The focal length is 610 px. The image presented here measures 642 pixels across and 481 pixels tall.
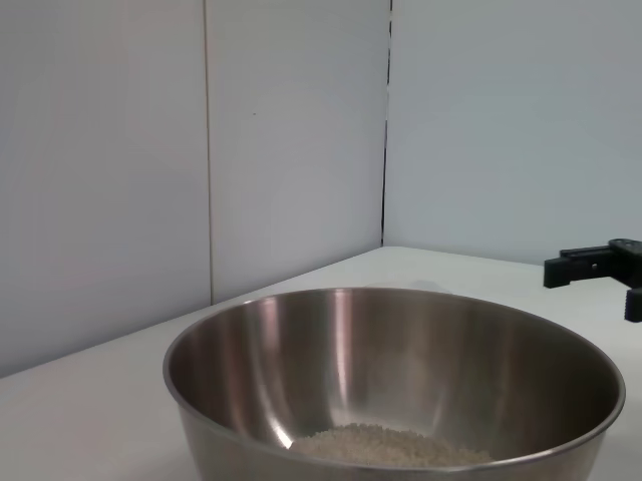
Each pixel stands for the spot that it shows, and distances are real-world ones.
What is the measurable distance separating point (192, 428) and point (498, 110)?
728 mm

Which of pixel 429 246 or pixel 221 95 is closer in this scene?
pixel 221 95

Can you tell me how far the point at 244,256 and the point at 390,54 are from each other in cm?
42.1

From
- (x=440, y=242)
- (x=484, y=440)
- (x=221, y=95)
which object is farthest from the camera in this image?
(x=440, y=242)

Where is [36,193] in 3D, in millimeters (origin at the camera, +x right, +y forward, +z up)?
(-226, 502, 40)

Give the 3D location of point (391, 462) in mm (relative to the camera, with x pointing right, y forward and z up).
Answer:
(45, 362, -129)

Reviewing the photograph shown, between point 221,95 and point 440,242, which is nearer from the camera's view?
point 221,95

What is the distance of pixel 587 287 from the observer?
74.9 cm

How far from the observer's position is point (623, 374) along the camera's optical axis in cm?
49.8

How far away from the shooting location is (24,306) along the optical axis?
50.6 cm

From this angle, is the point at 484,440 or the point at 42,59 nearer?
the point at 484,440

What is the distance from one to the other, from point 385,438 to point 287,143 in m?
0.45

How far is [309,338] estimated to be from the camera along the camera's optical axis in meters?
0.40

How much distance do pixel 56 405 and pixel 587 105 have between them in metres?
0.70

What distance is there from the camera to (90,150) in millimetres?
537

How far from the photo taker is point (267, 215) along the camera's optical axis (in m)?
0.75

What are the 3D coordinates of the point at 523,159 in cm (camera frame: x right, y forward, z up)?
(28.7, 84.5, 11.5)

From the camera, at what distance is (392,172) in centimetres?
96.7

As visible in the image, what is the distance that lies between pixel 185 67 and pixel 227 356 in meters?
0.36

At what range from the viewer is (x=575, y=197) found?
814mm

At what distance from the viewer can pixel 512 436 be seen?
13.65 inches

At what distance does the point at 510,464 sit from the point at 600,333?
0.44m

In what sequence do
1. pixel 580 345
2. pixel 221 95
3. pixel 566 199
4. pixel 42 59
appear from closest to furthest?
pixel 580 345
pixel 42 59
pixel 221 95
pixel 566 199
